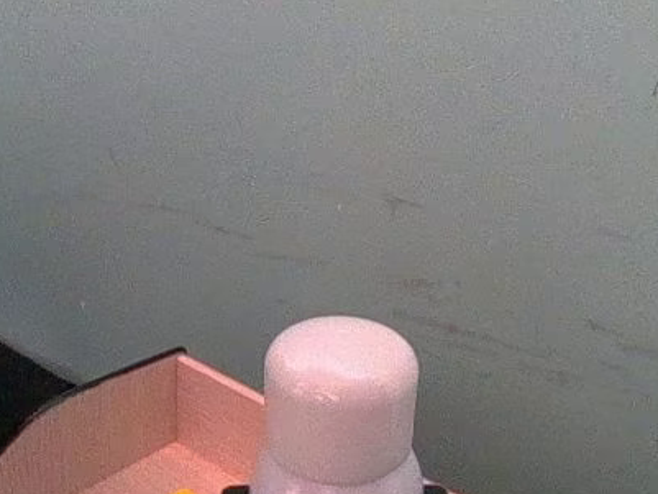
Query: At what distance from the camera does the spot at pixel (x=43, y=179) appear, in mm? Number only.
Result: 508
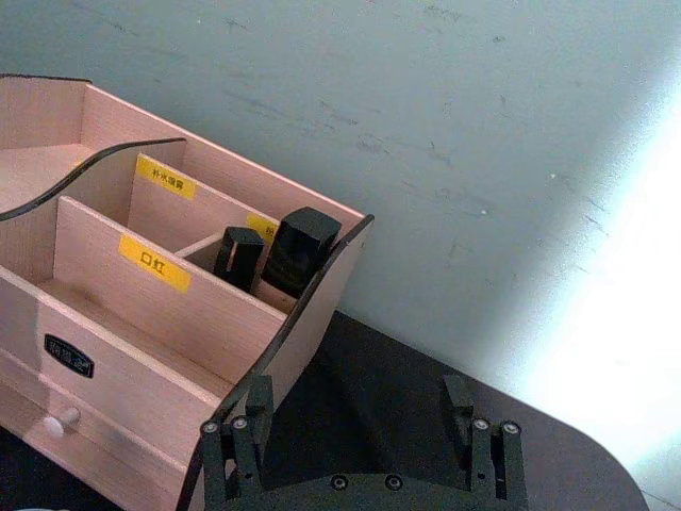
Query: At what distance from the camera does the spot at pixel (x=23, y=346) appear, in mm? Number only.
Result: 209
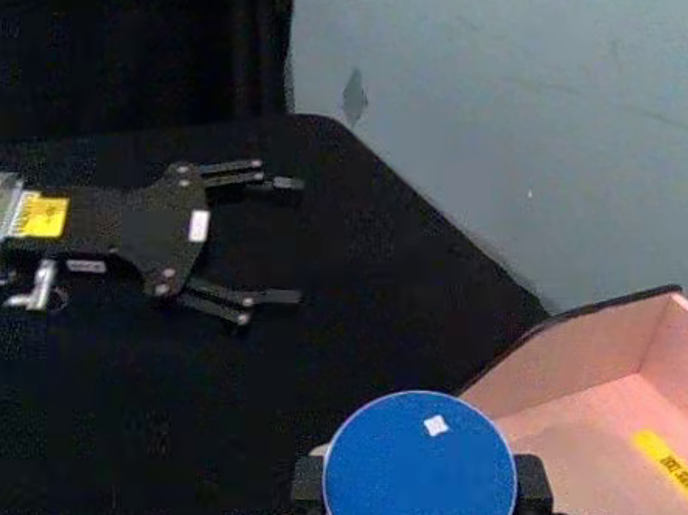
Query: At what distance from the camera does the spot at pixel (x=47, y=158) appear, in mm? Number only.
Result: 708
